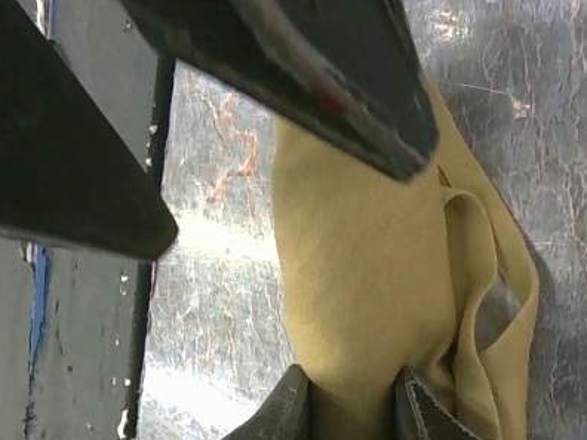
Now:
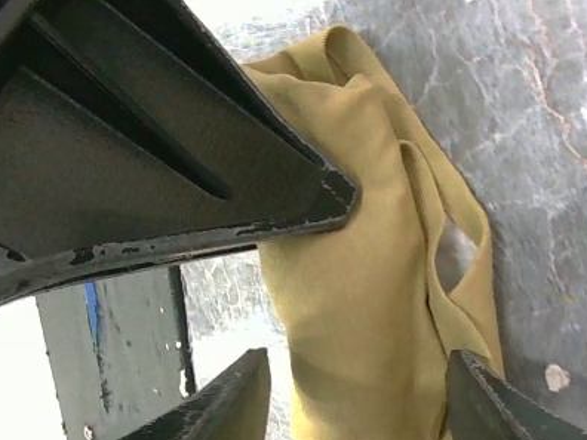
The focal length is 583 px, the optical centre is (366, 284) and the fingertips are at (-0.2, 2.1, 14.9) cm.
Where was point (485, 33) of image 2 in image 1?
[527, 151]
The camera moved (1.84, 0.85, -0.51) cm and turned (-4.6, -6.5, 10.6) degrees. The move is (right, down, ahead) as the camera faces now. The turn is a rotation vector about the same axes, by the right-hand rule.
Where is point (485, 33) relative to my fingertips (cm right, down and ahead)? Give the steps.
Match in image 1: (527, 151)
Lens distortion: small
With the camera's turn undone = (527, 151) rotated by (4.6, 6.5, -10.6) degrees = (571, 59)
Shift in x = 571 - 485 = 86 px
Pixels from centre = 571 - 366 = 205 px
Depth = (focal length · move right - pixels from centre · move ahead) / shift = (583 · 1.84 - 205 · (-0.51)) / 86 = (1072.72 - (-104.55)) / 86 = 1177.27 / 86 = 13.7 cm
Right of the camera = (x - centre x) · depth / focal length = (485 - 366) · 13.7 / 583 = 2.8 cm
Down from the camera = (y - centre y) · depth / focal length = (33 - 284) · 13.7 / 583 = -5.9 cm
From the fingertips = (right, down, depth) - fingertips = (2.8, -5.9, 13.7) - (-0.2, 2.1, 14.9) = (3.0, -8.0, -1.2) cm
Between the fingers? no
